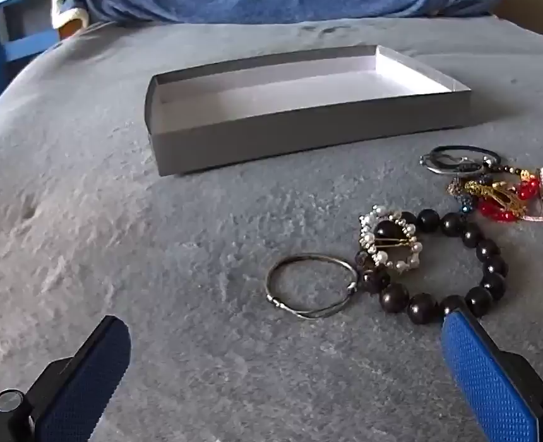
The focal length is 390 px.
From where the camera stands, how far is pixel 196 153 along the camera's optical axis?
28.8cm

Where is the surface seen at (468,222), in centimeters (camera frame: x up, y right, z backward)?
(-0.2, 11.7, -21.2)

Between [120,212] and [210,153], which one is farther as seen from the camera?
[210,153]

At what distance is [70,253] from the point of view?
0.229 m

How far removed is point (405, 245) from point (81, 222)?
218 mm

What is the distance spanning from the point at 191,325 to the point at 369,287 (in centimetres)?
8.8

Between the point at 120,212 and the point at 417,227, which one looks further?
the point at 120,212

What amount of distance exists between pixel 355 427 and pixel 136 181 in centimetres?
24.6

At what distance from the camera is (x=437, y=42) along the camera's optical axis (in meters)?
0.658

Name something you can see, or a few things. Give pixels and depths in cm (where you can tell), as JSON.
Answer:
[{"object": "blanket", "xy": [34, 233], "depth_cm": 25.1}, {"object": "tray", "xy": [305, 132], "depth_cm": 30.1}, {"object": "stiff metal ring", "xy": [310, 288]}]

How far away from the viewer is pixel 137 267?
0.216 meters

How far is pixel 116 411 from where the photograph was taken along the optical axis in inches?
5.54

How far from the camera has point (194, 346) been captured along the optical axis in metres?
0.169

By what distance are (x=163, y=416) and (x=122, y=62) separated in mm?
674

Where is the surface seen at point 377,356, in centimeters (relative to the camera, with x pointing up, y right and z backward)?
(-5.8, 4.5, -15.5)

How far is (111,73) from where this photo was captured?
594 mm

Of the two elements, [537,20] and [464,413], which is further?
[537,20]

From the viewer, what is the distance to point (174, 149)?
280 millimetres
